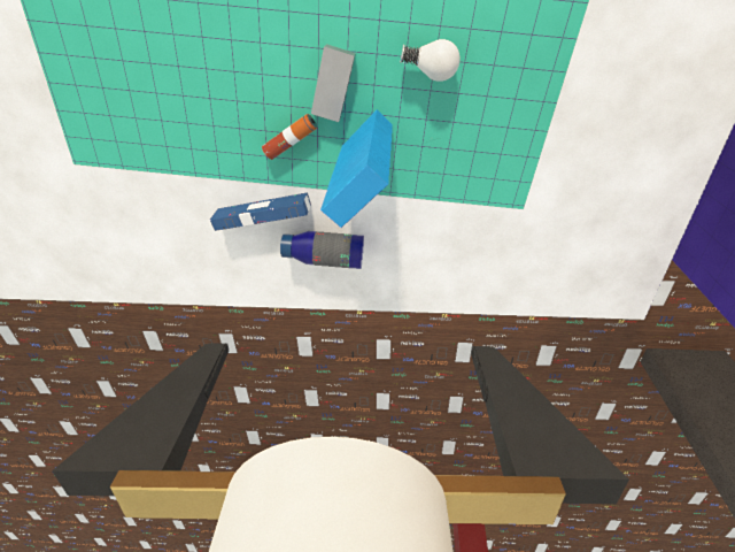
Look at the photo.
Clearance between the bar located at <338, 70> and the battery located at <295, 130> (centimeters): 0.6
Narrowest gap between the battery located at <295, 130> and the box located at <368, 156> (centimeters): 3.4
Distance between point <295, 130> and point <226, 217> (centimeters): 13.7
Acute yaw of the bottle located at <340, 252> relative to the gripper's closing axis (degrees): 3
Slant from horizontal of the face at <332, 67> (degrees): 0
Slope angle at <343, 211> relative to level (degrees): 0
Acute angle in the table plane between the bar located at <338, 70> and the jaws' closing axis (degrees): 74
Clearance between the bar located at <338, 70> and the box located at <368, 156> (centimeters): 2.2
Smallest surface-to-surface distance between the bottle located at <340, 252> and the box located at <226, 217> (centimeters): 2.5
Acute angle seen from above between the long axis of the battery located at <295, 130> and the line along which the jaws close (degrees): 34
